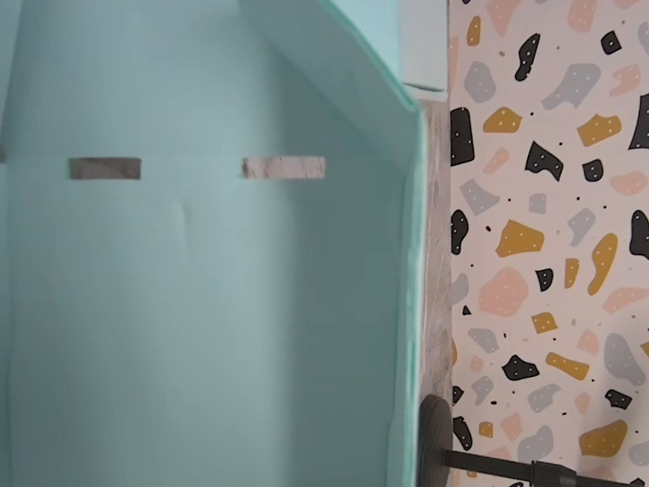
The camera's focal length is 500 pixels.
Estimate how far from the lens point column 451, row 72 is.
Answer:
0.560 meters
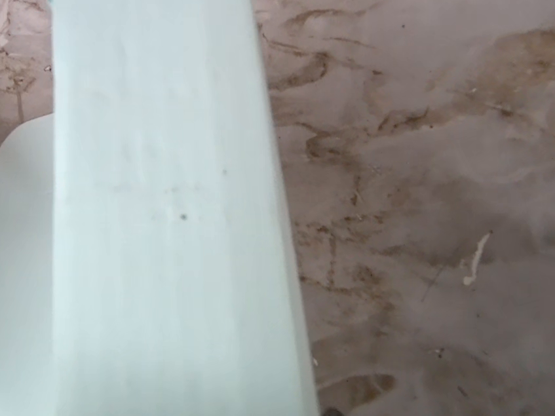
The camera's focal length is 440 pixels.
Estimate how far from the lens point column 324, row 150 is.
Answer:
0.179 meters
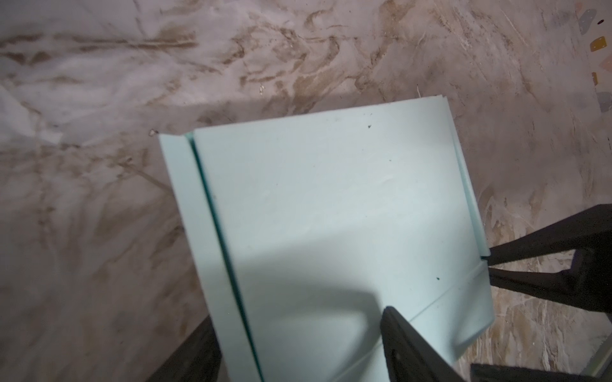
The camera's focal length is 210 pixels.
Estimate how far from the lens point column 144, row 167 is.
Answer:
0.104 meters
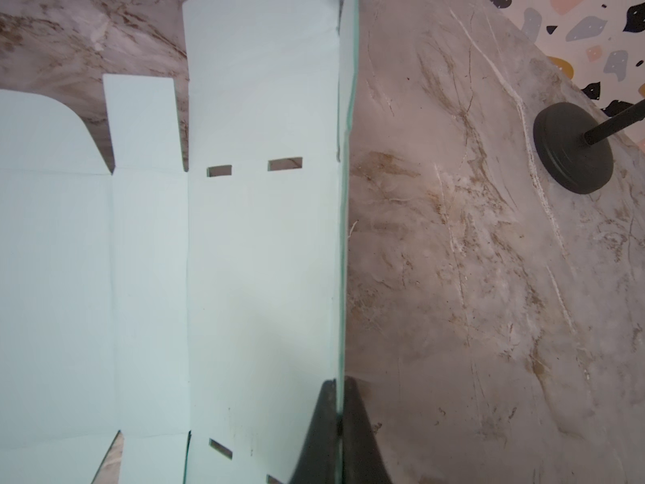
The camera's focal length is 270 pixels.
Estimate how far from the lens point column 134, row 161 is.
Answer:
0.194 meters
